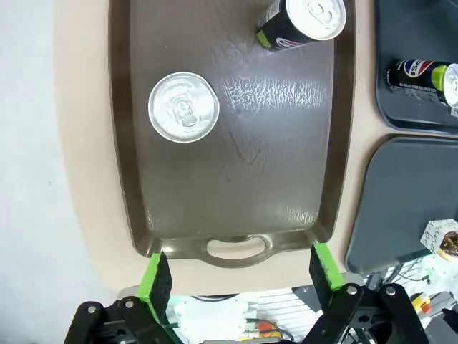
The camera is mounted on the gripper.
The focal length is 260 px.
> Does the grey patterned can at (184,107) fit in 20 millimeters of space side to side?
Nope.
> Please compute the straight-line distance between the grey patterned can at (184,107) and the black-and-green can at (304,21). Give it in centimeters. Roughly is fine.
11
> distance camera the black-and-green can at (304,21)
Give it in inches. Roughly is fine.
6
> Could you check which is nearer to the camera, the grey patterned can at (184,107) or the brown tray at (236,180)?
grey patterned can
